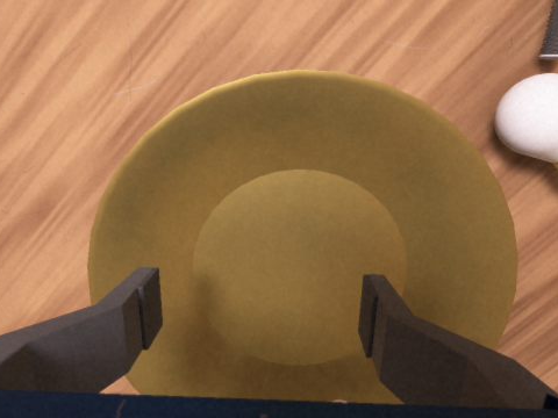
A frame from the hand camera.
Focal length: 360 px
What's the range from the camera to the bulb at (551,125), in millimeters?
Somewhere near 122 millimetres.

Along the viewing direction, how far away is the plate at (300,235), in millimeters?
Estimated at 160 millimetres.

Camera-wise, the spot at (491,98) or the spot at (548,121), which is closer?
The spot at (548,121).

I want to know how far the spot at (24,281) is from the camera. Measure in millimeters.
173 millimetres or so.

How distant is the spot at (24,281) from the plate at (300,235), in millimeters?
Roughly 134 millimetres.

Could you estimate how far the spot at (42,166) is from the camera, in millimeters?
Close to 157 millimetres.

What's the camera depth reading for the spot at (484,339), in millimeters?
About 153 millimetres.

Quick sanity check: the spot at (40,105) more than 100 millimetres out from the camera?
yes

